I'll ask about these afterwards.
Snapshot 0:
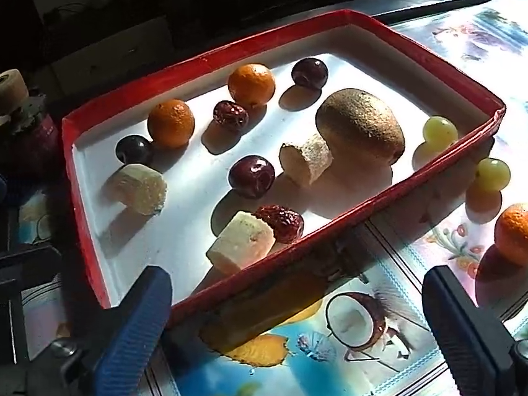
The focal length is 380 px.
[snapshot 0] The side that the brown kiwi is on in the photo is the right.
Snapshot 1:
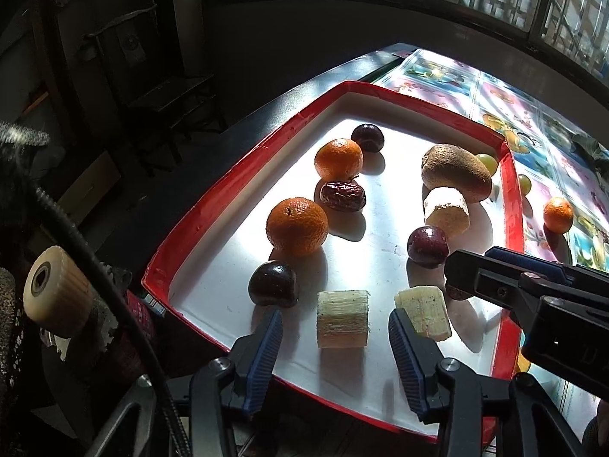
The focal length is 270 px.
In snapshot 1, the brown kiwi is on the right.
